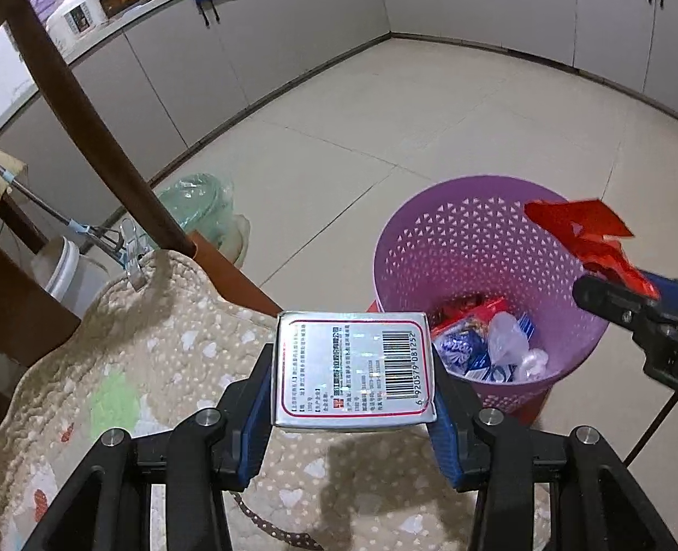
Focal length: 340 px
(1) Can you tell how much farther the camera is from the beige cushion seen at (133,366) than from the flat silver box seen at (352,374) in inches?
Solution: The beige cushion seen at (133,366) sits 6.9 inches further back.
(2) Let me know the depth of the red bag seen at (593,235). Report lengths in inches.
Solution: Approximately 5.2 inches.
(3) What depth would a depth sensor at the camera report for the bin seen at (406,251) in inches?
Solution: Around 13.0 inches.
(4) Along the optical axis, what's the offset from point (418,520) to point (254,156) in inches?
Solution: 43.5 inches more distance.
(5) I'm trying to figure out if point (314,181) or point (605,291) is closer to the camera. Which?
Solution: It looks like point (605,291) is nearer.
